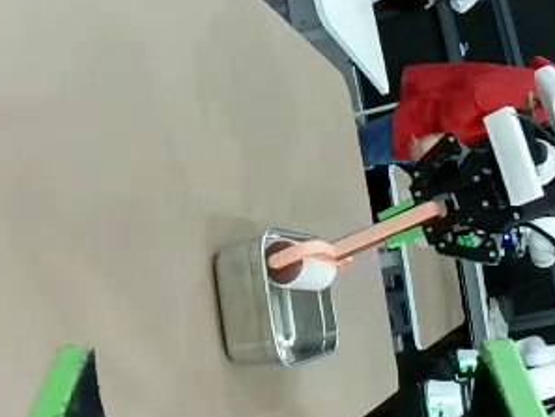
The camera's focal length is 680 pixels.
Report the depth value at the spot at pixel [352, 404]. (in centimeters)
About 90.7cm from the camera.

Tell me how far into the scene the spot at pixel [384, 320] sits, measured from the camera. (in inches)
Estimated at 46.0in.

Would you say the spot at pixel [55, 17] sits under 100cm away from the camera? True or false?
True

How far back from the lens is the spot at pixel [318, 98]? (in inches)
Depth: 41.2in.

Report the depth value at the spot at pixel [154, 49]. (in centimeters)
Roughly 58.8cm from the viewpoint.

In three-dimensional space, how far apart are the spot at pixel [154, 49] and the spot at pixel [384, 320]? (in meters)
About 0.733m apart.

